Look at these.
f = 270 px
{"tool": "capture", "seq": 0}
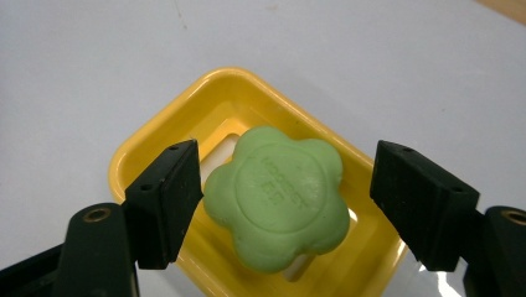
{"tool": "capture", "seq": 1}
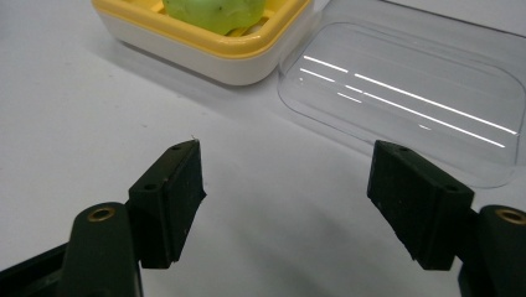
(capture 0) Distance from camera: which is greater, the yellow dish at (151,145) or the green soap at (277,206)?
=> the yellow dish
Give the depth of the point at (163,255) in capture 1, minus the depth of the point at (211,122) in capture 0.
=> -0.090 metres
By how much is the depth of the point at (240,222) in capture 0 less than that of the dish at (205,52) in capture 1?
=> 0.037 metres
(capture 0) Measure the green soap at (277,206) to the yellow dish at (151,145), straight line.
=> ~0.072 metres
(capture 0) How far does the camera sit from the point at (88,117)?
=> ~0.172 metres
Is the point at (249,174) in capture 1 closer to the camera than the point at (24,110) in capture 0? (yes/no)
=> yes
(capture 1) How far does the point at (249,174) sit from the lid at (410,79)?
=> ~0.116 metres
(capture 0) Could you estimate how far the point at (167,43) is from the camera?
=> ~0.199 metres
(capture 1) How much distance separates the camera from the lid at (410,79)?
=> ~0.166 metres
